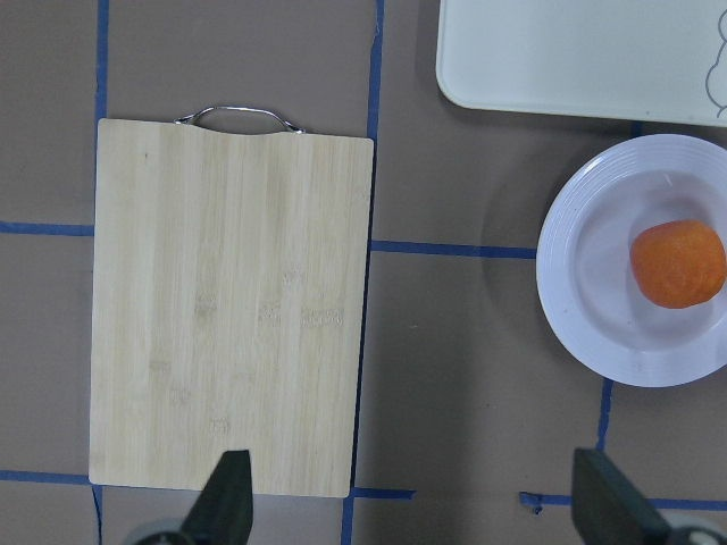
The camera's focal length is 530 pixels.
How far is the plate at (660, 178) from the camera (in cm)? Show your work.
Real size ≈ 21.6 cm
Edge pixels: (631, 140), (631, 384)
Size in the image = 384 - 140 = 244 px
Depth = focal length · real size / size in the image = 530 · 21.6 / 244 = 46.9 cm
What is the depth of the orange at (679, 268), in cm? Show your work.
Real size ≈ 7.0 cm
Edge pixels: (670, 223), (688, 305)
Size in the image = √((688 - 670)² + (305 - 223)²) = 84 px
Depth = focal length · real size / size in the image = 530 · 7.0 / 84 = 44.2 cm
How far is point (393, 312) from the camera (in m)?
0.488
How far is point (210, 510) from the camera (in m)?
0.116
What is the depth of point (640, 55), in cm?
46.9
